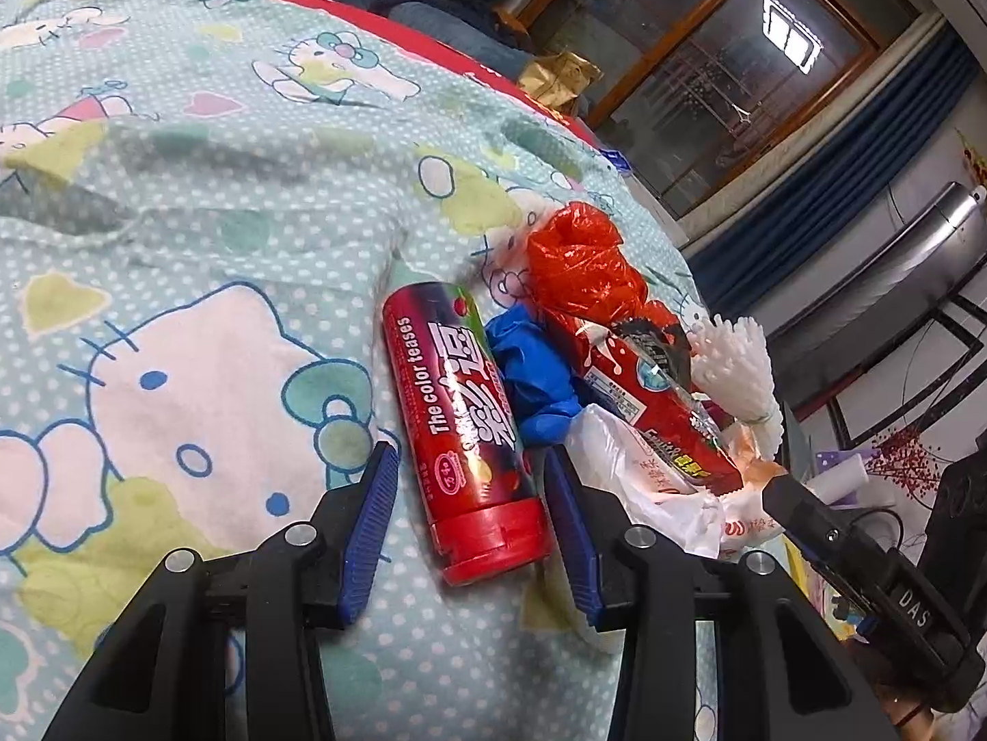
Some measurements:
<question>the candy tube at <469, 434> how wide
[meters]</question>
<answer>0.030 m.</answer>
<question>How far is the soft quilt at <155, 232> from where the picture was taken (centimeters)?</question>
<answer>10.4 cm.</answer>
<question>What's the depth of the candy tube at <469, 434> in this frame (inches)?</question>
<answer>4.4 in.</answer>
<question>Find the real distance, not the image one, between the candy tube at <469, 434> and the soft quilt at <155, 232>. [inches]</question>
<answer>4.7 in.</answer>
